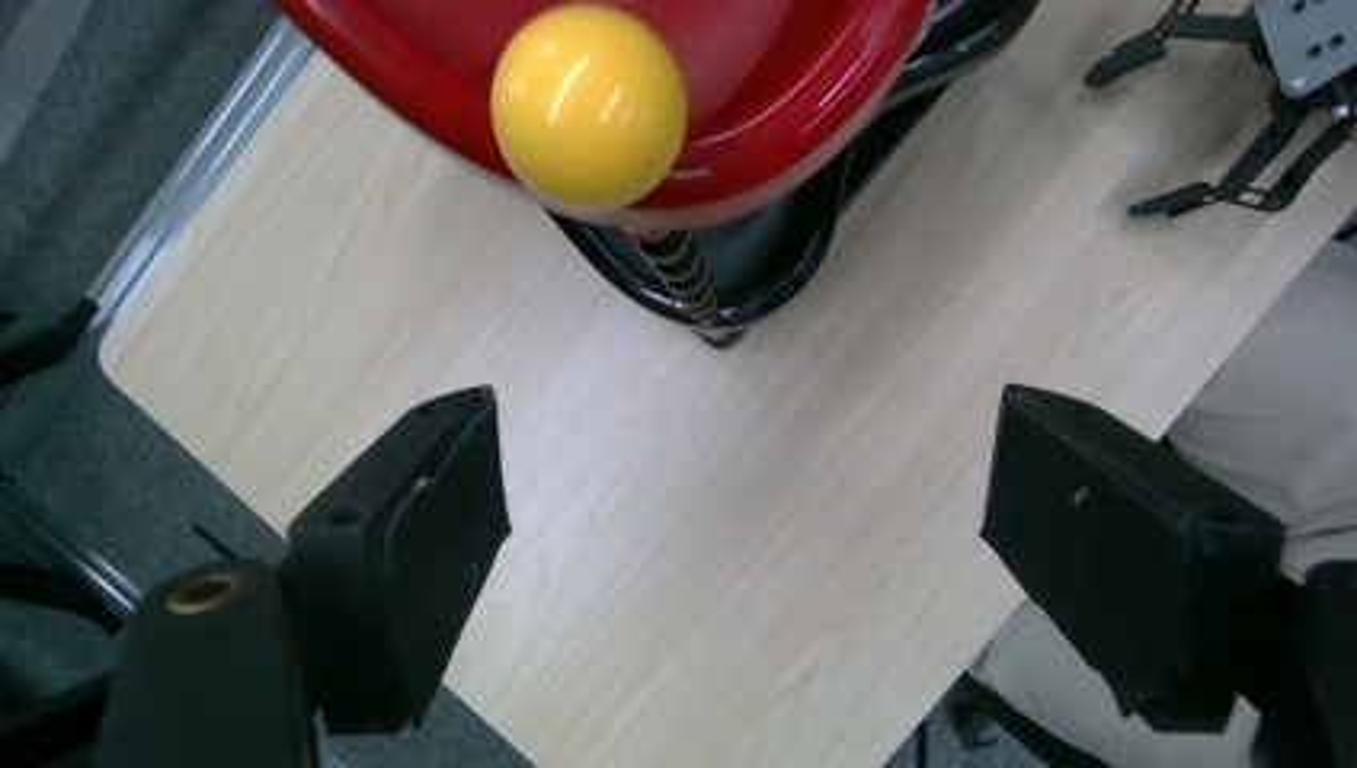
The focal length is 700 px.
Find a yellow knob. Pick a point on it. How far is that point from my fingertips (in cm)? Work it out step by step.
Where the fingertips would meet: at (738, 430), depth ~ 11.4 cm
Yellow knob: at (587, 91), depth ~ 10.0 cm
Ahead = object depth - fingertip depth = 10.0 - 11.4 = -1.4 cm
Right of the fingertips ~ -2.3 cm
Down from the fingertips ~ -5.0 cm
Total distance = sqrt(ahead**2 + right**2 + down**2) = sqrt((-1.4)**2 + (-2.3)**2 + (-5.0)**2) = 5.7 cm
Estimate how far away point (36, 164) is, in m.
1.22
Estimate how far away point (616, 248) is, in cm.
33.3
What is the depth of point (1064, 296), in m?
0.43
